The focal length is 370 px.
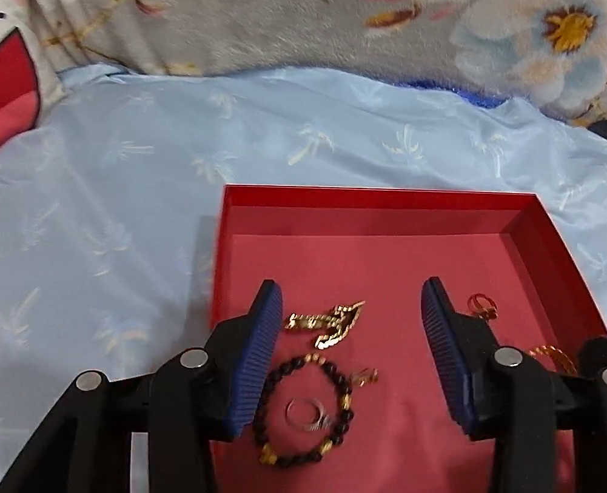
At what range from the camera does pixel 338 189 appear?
243mm

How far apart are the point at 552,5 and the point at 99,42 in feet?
1.681

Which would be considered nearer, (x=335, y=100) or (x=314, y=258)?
(x=314, y=258)

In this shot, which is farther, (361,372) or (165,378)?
(361,372)

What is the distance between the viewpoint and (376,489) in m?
0.173

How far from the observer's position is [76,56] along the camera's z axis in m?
0.369

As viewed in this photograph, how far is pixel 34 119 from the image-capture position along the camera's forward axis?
0.304m

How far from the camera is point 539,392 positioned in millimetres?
61

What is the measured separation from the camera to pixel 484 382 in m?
0.072

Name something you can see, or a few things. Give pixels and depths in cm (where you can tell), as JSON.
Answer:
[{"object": "gold ring", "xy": [482, 303]}, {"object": "red tray", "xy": [380, 198], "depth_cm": 25.0}, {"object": "black bead bracelet", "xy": [306, 413]}, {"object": "small gold earring", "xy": [364, 375], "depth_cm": 21.6}]

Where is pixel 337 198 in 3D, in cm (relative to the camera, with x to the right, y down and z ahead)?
(2.3, -3.2, 25.0)

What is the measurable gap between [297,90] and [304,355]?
0.869 feet

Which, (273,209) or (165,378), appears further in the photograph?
(273,209)

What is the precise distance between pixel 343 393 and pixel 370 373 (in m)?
0.022

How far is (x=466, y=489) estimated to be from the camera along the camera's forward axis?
17.1 cm

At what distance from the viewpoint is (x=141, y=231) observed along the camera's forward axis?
25.6 cm

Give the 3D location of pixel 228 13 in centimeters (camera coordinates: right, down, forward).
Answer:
(-8.4, -23.3, 32.2)

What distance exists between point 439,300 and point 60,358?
22.6cm
